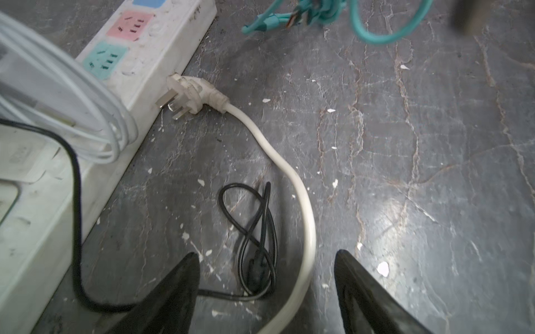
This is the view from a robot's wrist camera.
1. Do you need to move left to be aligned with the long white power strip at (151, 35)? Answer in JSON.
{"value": true}
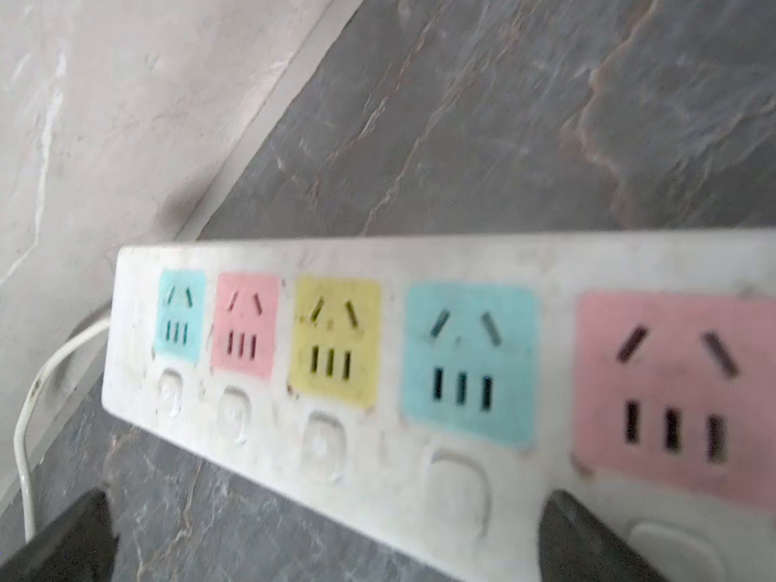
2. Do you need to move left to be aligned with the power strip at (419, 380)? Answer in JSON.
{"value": false}
